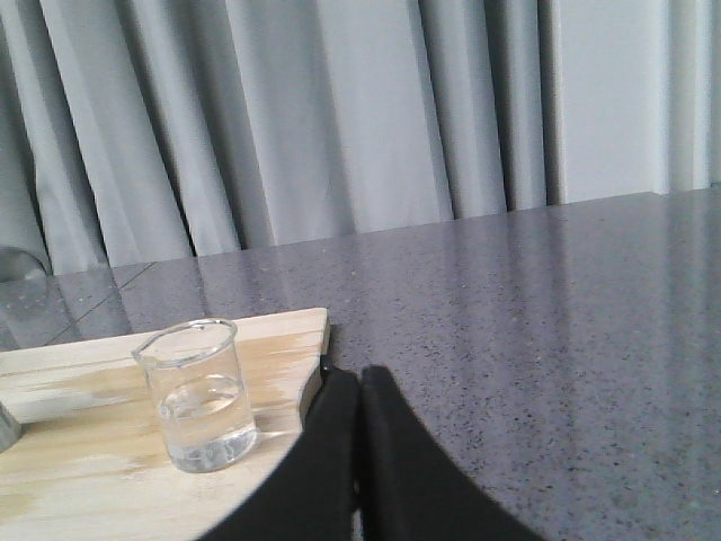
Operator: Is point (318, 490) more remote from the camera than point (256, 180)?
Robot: no
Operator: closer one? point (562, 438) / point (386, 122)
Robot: point (562, 438)
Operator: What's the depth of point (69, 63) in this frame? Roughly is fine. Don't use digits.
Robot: sixty-nine centimetres
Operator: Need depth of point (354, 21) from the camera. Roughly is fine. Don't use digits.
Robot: sixty-nine centimetres
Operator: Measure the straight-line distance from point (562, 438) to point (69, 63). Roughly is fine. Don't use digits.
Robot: seventy centimetres
